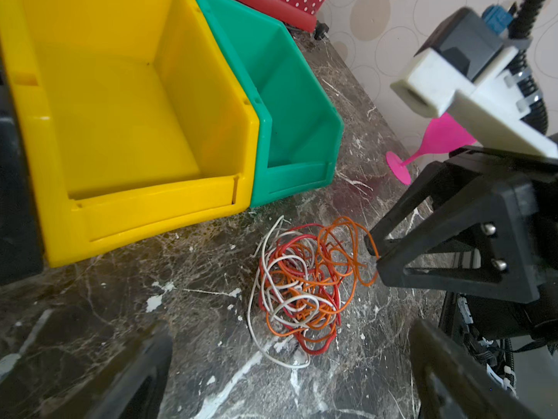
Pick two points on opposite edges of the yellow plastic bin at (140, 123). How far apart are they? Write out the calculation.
Physical span ≈ 12.4 cm
Edges: (16, 110), (225, 62)
Apparent span = √((225 − 16)² + (110 − 62)²) = 214 px
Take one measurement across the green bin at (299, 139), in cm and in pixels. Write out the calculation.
Physical span ≈ 18.2 cm
Edges: (253, 9), (304, 190)
Apparent span = √((304 − 253)² + (190 − 9)²) = 188 px
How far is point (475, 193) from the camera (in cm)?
14.0
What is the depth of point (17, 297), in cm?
12.8
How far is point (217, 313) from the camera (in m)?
0.182
